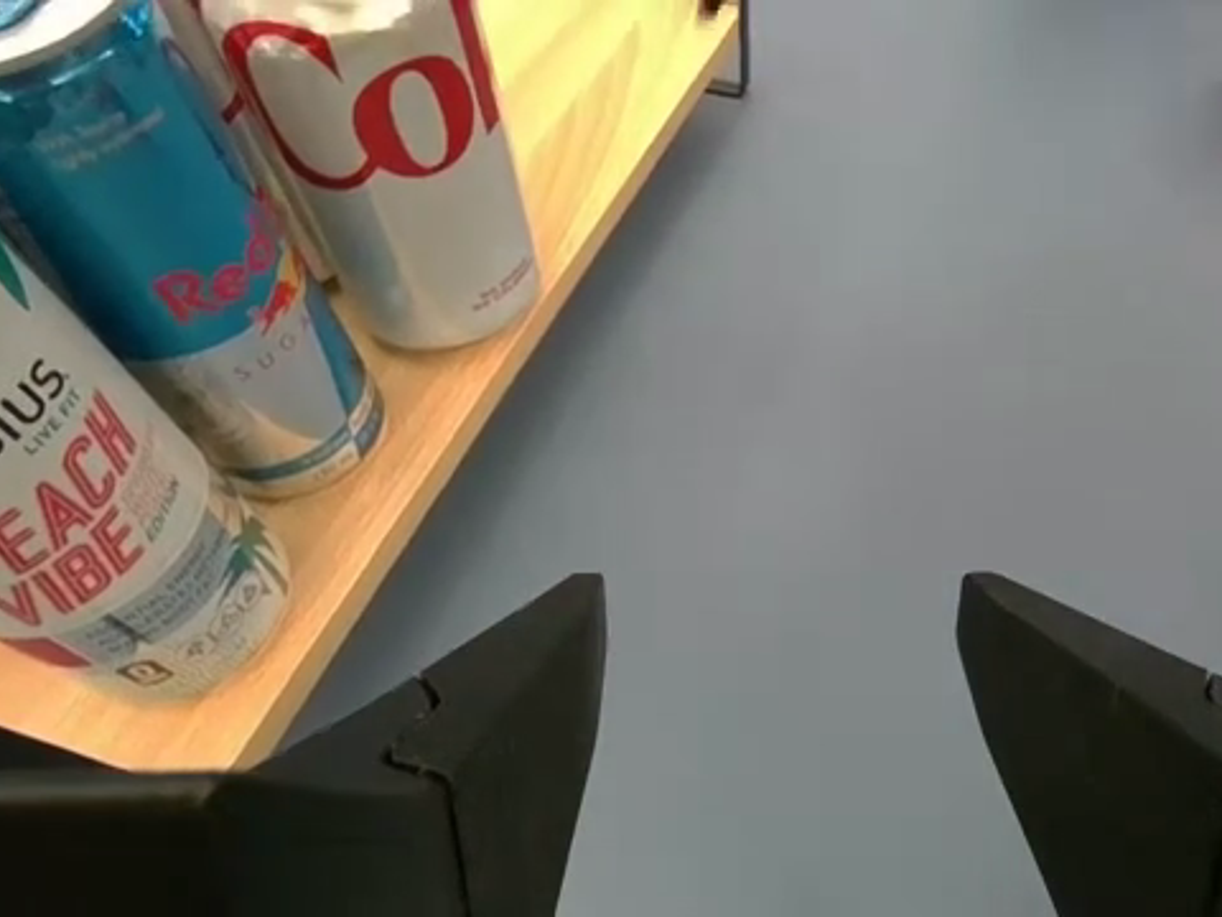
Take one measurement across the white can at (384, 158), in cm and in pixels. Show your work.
Real size ≈ 5.7 cm
Endpoints: (297, 181), (504, 129)
Size in the image = √((504 − 297)² + (181 − 129)²) = 213 px
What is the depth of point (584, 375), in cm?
32.5
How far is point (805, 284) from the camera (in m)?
0.35
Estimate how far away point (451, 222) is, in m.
0.23
